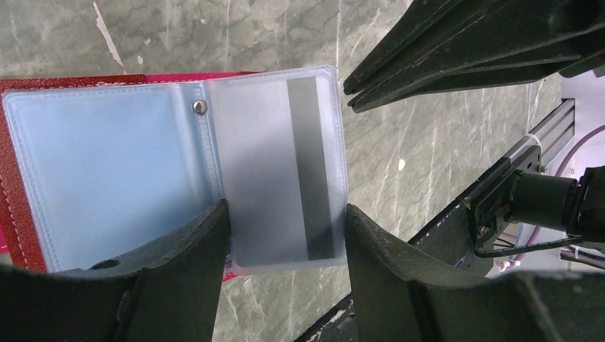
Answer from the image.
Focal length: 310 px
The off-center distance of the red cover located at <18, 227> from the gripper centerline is 10 cm to the left.
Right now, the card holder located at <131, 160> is 7 cm from the gripper tips.
